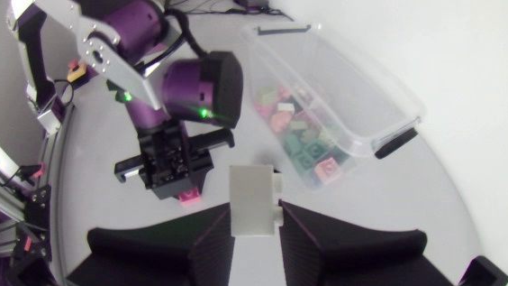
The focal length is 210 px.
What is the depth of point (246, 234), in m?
0.098
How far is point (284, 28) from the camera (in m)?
0.337
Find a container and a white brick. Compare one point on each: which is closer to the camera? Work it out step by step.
Container: at (358, 100), depth ≈ 34.2 cm
White brick: at (252, 198), depth ≈ 10.1 cm
Depths: 10.1 < 34.2
Closer to the camera: white brick
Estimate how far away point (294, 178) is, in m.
0.347
